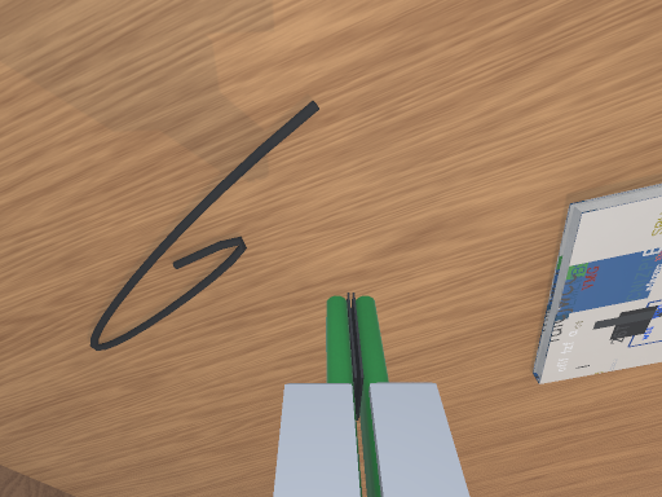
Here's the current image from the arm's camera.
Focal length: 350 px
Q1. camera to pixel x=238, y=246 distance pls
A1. 177 millimetres.

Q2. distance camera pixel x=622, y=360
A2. The depth is 249 millimetres.

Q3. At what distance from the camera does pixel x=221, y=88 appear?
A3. Close to 136 millimetres.

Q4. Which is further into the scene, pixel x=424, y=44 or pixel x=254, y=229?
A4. Pixel x=254, y=229 is farther.

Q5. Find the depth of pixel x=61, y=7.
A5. Somewhere near 117 millimetres.

